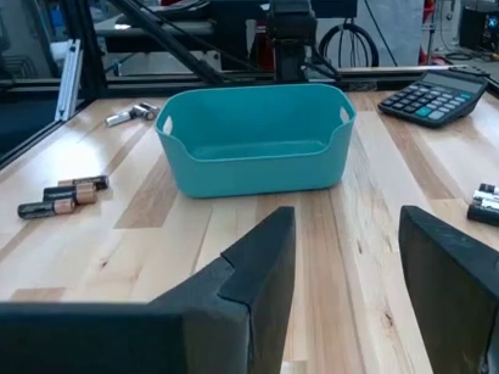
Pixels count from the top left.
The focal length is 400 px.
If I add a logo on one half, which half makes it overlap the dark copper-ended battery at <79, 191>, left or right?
Left.
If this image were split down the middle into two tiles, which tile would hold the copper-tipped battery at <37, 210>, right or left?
Left.
